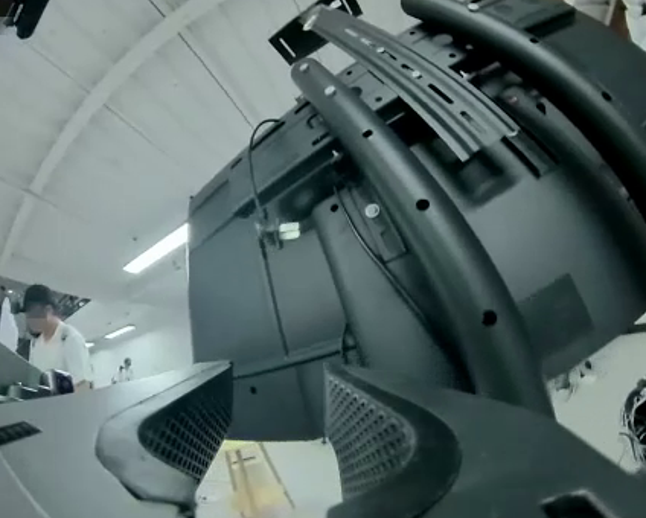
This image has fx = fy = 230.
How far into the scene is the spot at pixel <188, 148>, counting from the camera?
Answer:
163.9 centimetres
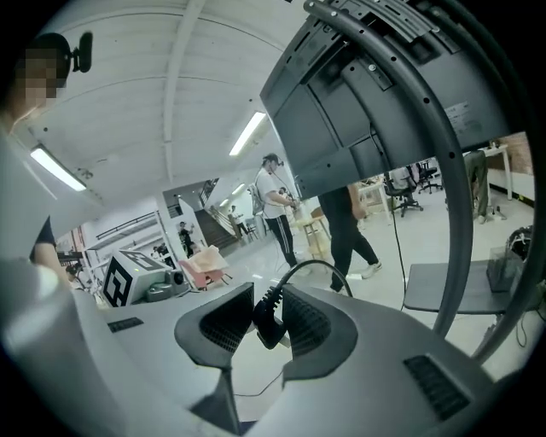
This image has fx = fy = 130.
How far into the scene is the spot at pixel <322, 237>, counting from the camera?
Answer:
187.9 centimetres
